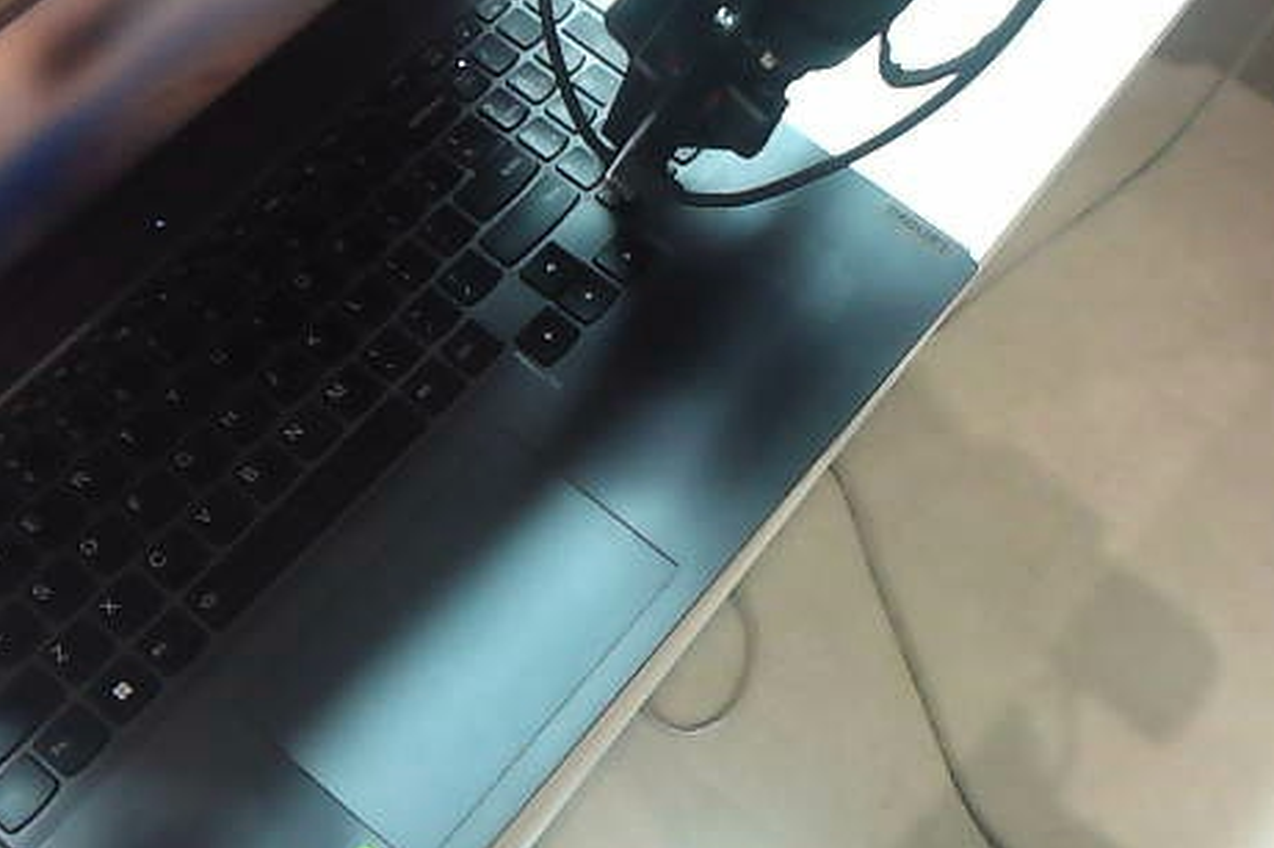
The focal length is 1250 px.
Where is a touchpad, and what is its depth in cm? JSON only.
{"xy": [446, 631], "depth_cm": 38.8}
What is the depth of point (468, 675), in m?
0.383
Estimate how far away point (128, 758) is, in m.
0.368
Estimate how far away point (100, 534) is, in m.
0.391
